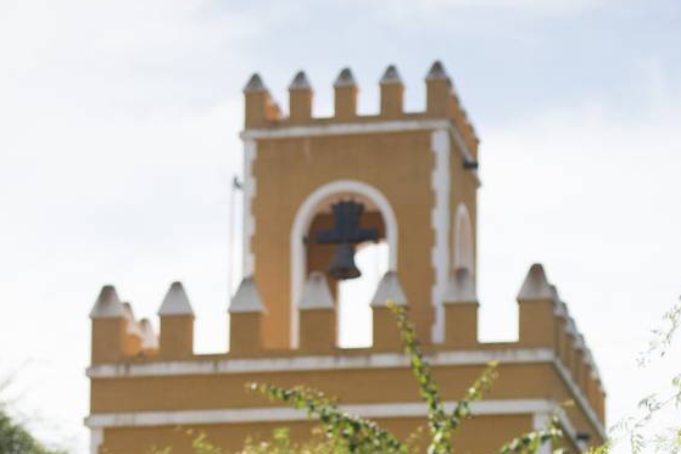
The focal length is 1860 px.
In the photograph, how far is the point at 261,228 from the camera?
2306 cm

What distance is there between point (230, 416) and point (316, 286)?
1.77 meters

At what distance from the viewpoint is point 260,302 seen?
21466 mm

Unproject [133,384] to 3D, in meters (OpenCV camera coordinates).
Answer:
(-2.41, 1.83, 21.61)

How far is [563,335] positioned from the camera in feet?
72.4

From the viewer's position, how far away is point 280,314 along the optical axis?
2265 centimetres

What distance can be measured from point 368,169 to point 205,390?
3581 millimetres

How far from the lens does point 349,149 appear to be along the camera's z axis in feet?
75.8

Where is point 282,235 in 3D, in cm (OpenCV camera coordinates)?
(-72, 11, 2295)

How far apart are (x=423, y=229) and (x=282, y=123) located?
235cm

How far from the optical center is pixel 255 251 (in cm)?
2299

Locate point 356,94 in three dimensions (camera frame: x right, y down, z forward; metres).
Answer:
(0.20, -1.67, 23.44)

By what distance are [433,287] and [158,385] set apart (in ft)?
11.3

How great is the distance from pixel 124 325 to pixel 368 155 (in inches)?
144

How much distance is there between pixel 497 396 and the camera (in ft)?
67.5

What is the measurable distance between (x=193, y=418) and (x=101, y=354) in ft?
4.64

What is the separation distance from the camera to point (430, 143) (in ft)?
75.1

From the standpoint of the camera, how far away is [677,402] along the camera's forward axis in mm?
6286
